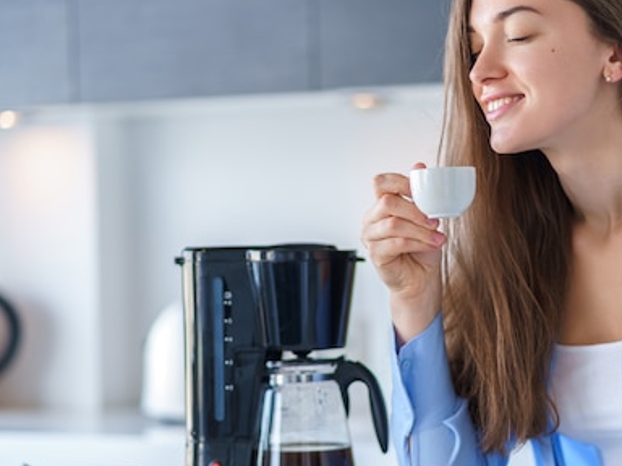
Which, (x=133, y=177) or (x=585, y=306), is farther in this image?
(x=133, y=177)

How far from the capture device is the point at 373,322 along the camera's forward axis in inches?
137

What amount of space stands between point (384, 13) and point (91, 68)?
2.26ft

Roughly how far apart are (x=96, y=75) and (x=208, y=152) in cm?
41

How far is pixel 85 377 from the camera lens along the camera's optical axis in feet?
12.5

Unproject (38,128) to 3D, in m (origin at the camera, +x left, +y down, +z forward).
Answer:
(0.65, -0.25, 3.87)

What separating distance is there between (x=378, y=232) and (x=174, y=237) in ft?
6.81

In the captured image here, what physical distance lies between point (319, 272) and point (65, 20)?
72.4 inches

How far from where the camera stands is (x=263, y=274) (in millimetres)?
1842

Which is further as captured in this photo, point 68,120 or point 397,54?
point 68,120

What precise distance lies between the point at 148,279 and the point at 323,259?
2.06 meters

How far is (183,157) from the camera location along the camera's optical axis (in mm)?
3833

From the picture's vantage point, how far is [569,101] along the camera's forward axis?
188cm

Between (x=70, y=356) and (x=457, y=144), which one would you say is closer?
(x=457, y=144)

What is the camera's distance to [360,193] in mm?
3610

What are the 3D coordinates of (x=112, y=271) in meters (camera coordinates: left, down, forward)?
(0.47, 0.09, 3.84)

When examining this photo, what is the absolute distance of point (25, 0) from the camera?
11.7ft

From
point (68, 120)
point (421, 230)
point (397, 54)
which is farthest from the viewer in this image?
point (68, 120)

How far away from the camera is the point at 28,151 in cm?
390

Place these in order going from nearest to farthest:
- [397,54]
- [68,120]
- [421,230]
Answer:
[421,230] → [397,54] → [68,120]

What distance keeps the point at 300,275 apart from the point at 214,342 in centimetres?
13

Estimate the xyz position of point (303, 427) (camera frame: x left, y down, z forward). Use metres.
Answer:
(0.01, 0.22, 1.84)

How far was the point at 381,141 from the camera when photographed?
3.59m
